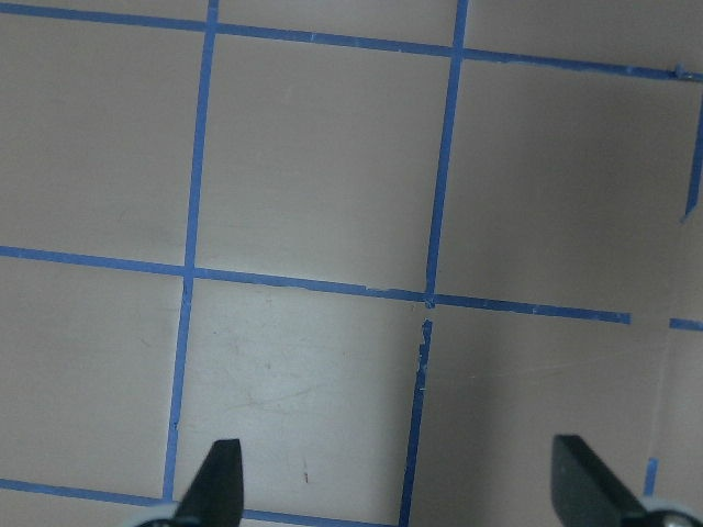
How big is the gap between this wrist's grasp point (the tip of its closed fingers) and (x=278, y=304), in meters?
0.355

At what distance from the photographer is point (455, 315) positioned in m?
0.501

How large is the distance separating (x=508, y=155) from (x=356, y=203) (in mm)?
154

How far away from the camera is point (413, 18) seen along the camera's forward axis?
1.600 feet

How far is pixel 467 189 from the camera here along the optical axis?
1.622 ft

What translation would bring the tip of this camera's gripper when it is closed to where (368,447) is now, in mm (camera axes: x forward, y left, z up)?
(349, -2, -125)

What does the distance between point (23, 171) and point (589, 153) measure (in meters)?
0.553

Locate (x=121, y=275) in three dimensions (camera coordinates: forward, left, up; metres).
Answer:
(0.505, 0.231, -0.009)

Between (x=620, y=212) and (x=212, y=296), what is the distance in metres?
0.406

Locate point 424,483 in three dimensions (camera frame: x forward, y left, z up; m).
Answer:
(0.510, -0.070, -0.219)

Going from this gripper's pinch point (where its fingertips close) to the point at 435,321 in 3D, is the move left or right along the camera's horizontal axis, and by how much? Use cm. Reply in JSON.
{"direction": "right", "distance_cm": 6.7}

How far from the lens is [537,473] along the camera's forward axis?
1.666ft

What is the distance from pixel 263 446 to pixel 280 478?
3.7cm

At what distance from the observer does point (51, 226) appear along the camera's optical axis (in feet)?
1.652

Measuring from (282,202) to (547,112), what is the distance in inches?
10.62

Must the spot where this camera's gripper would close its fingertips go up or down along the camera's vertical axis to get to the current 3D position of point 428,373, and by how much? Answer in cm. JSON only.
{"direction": "down", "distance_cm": 5.0}

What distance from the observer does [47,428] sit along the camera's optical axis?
1.687 ft

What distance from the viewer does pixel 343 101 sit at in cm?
49.2

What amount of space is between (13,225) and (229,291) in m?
0.224

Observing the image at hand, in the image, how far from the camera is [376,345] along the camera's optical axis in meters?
0.504

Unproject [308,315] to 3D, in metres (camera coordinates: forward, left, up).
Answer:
(0.503, 0.046, -0.050)

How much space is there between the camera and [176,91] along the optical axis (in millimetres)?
495
